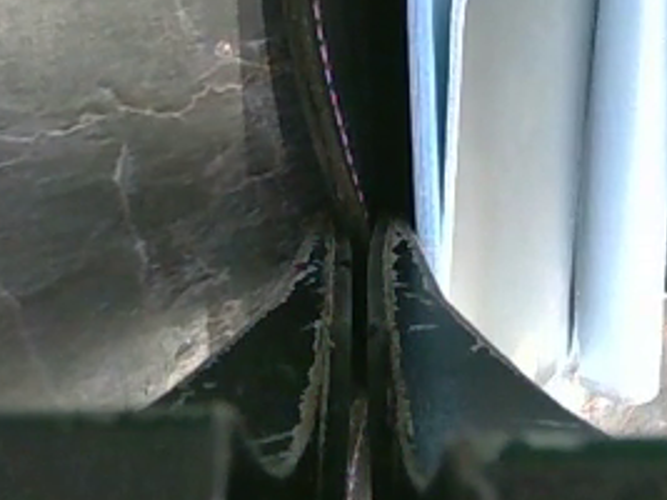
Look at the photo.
> depth of pixel (433, 338)
(in centimetres) Number only.
9.8
> I want the one farther from the camera, pixel (510, 3) or pixel (610, 318).
pixel (610, 318)
> Of the two, pixel (425, 291) and pixel (663, 93), which one is farther back?
pixel (663, 93)
> Give me the depth of pixel (236, 98). (in centimetres) Number only.
13.2
